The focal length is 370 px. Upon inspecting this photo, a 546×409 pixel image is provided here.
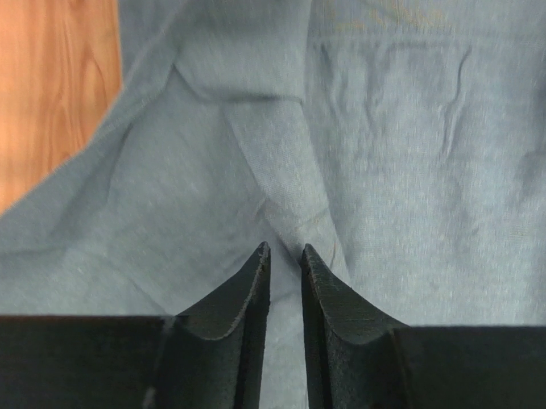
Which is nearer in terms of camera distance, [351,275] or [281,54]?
[281,54]

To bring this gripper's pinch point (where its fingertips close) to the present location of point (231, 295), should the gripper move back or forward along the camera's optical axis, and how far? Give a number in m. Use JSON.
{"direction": "back", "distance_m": 0.056}

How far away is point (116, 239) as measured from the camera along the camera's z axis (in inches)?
7.54

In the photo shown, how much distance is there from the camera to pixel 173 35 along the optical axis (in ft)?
0.544

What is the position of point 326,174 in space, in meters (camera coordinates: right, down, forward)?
(0.028, -0.016, 0.188)

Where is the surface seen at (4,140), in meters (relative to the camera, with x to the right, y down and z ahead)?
(-0.145, -0.035, 0.204)

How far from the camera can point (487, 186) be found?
0.178 meters

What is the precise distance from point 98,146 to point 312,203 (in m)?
0.105

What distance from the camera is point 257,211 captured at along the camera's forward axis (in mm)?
179

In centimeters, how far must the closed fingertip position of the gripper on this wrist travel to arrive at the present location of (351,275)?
5.5

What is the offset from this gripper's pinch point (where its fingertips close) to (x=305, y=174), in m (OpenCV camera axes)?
(0.010, -0.034, 0.022)

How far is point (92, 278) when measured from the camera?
0.195m

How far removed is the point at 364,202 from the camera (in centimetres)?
18.6

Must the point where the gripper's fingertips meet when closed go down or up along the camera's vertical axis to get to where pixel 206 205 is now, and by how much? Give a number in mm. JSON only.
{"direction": "up", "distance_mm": 20}

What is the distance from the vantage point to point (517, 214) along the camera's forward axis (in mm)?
178

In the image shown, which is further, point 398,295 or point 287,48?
point 398,295

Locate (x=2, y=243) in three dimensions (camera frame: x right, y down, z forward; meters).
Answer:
(-0.129, 0.019, 0.180)

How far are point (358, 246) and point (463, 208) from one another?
0.056 meters

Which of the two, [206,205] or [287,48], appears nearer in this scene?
[287,48]

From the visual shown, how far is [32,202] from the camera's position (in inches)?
6.92

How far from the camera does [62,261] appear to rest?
192 millimetres

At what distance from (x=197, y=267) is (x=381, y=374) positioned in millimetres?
161

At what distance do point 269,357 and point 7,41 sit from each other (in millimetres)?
218

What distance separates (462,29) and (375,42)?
0.041 metres

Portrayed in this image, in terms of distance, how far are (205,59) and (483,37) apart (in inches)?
5.21
